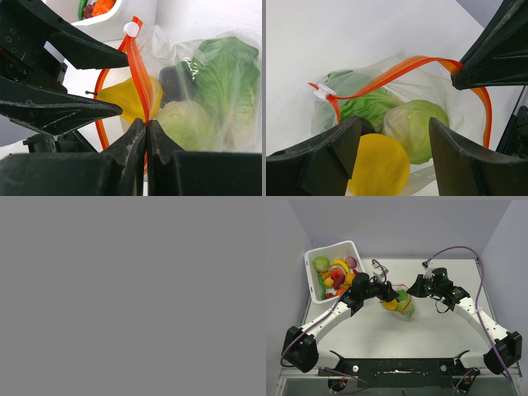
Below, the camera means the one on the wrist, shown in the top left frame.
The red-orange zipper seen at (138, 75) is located 1.5 inches from the end effector's fingertips.
